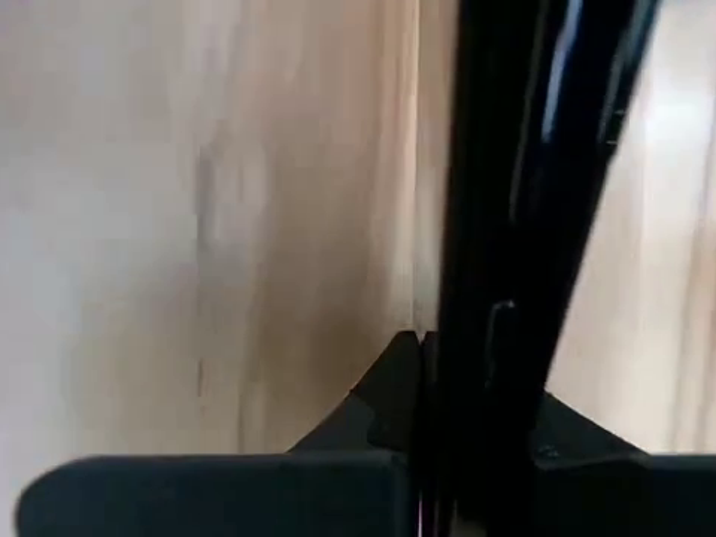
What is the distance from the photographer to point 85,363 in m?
0.12

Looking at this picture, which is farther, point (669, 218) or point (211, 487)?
point (669, 218)

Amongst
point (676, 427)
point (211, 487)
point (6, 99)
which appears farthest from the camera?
point (676, 427)

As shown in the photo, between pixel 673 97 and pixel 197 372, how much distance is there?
17.6 centimetres

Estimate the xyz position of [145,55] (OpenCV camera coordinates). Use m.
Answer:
(-0.052, -0.053, 0.124)

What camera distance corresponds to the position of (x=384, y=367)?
8.6 centimetres

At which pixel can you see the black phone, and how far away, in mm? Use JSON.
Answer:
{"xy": [540, 224], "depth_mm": 52}

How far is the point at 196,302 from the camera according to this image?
125 mm

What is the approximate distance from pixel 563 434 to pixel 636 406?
0.382 ft

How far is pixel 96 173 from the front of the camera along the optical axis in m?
0.12

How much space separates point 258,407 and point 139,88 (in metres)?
0.09

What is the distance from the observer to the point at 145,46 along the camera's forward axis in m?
0.12

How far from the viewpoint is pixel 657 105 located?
157 millimetres

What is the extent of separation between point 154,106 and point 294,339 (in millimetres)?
68

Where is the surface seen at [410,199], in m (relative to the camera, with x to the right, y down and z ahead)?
(0.015, -0.020, 0.137)

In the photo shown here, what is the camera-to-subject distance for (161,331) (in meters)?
0.12

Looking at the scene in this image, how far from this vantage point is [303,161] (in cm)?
13.1

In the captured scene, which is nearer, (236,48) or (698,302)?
(236,48)
